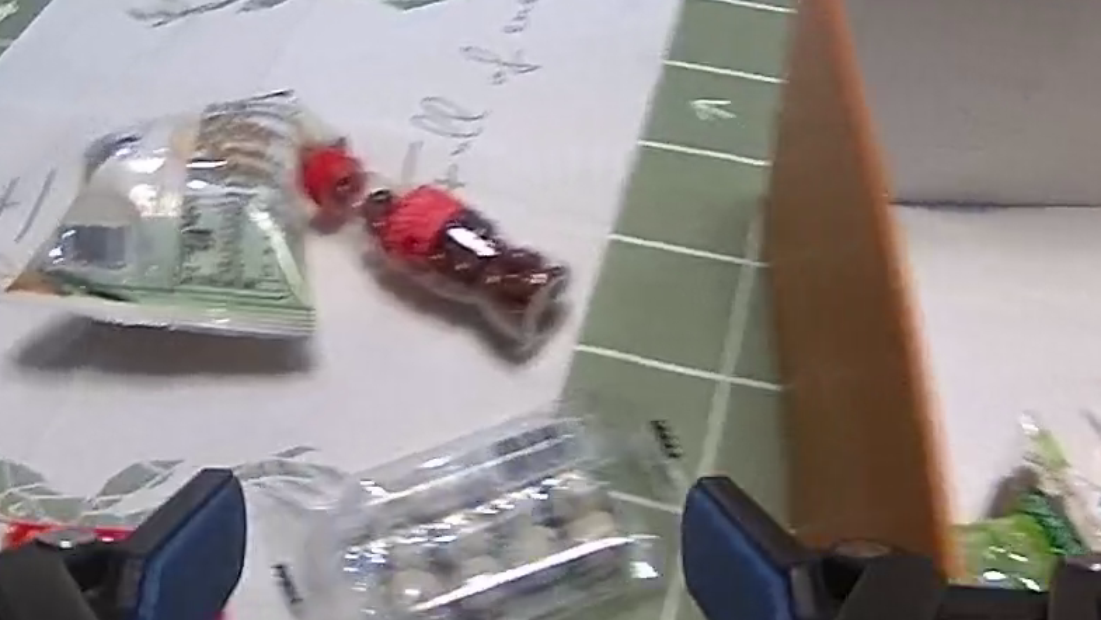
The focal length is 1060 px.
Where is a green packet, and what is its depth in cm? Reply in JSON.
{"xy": [184, 219], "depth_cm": 32.1}
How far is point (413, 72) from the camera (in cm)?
41.9
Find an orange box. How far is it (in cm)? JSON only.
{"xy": [1063, 181], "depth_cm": 33.3}
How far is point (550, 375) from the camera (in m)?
0.323
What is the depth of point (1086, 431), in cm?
28.6
